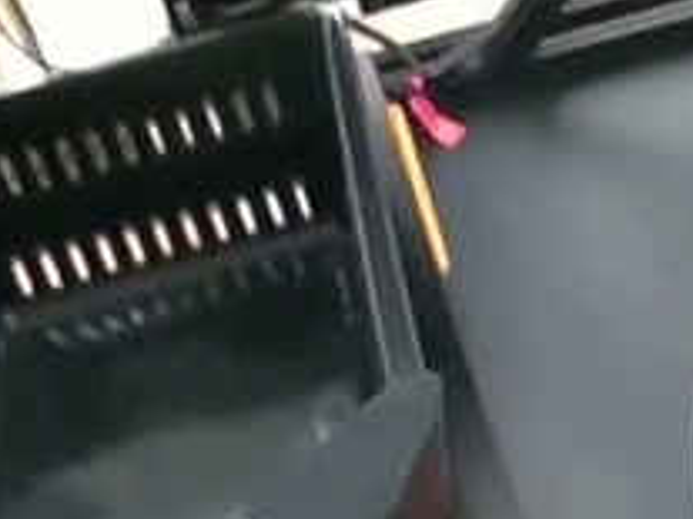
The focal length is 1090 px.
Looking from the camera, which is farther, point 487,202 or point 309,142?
point 487,202

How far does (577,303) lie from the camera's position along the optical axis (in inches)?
18.21

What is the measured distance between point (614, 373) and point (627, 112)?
0.207 m

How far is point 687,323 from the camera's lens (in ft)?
1.425

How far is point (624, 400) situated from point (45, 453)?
0.238 m

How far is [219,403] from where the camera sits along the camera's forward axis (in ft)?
0.794

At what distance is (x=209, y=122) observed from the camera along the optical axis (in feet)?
0.854

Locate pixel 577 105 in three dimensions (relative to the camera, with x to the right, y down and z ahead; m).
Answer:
(0.130, -0.087, 0.596)

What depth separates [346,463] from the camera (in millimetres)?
83

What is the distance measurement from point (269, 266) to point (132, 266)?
35 mm

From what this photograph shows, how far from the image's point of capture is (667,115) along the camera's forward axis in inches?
22.28

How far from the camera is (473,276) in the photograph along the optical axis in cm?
49.7

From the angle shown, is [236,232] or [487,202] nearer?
[236,232]

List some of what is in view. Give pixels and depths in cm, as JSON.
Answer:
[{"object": "black basket", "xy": [65, 356], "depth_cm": 26.9}]

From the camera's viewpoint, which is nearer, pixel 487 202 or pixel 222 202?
pixel 222 202

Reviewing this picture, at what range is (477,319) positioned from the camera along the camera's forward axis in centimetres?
47.2

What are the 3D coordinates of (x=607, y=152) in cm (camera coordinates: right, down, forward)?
(13.6, -5.6, 55.0)

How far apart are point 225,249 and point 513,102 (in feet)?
1.237
